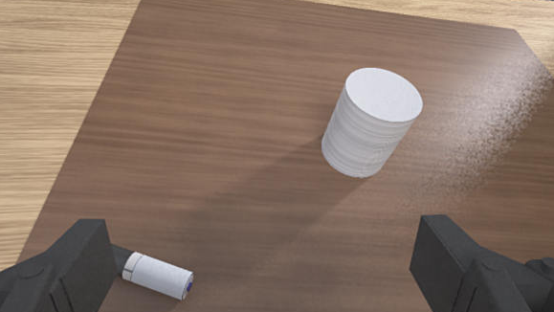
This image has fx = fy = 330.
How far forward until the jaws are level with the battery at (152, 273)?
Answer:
About 4.3 cm.
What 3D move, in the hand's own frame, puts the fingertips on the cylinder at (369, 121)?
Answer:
Right 6.5 cm, up 0.8 cm and forward 10.3 cm.
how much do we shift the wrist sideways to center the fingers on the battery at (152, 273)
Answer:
Left 5.7 cm.
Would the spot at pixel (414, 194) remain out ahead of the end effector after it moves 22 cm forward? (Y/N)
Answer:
N.
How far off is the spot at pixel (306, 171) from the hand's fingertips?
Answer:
About 13.5 cm.
